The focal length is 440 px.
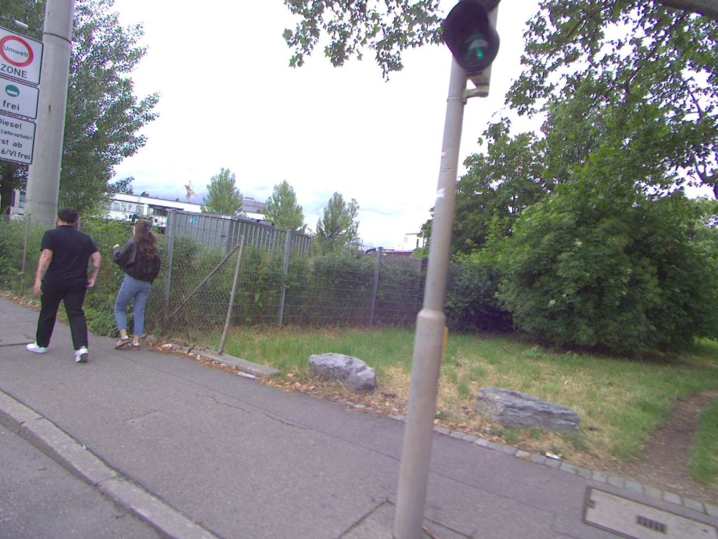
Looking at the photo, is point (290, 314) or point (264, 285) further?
point (290, 314)

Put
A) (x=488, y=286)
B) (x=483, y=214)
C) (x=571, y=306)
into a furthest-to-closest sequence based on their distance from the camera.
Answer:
(x=483, y=214)
(x=488, y=286)
(x=571, y=306)

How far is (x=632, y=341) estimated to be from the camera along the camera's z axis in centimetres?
1004

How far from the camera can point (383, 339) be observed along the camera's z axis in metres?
9.12

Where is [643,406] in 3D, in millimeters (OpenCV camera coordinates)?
(3867, 1783, 5805)

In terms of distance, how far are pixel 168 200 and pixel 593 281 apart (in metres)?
60.1

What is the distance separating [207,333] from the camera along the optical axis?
25.3 feet

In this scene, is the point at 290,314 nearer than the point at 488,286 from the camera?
Yes

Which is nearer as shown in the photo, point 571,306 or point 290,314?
point 290,314

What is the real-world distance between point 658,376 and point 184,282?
900 centimetres

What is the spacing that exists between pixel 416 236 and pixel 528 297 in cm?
5859

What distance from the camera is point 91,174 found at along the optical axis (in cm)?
1448

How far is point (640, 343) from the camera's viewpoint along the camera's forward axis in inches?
409

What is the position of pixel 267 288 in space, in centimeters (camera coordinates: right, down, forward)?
(-174, 35, 851)

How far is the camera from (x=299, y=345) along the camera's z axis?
23.6 feet

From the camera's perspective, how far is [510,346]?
35.5ft

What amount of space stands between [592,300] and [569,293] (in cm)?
106

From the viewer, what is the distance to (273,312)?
9.33m

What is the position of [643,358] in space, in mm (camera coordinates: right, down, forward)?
(7905, 2377, 11922)

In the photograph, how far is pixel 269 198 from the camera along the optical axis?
54196 millimetres

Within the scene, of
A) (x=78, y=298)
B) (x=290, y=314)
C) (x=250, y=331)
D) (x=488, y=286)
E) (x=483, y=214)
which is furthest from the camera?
(x=483, y=214)

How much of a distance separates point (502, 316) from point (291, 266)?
816cm

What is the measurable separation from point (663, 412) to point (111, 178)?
19.0 metres
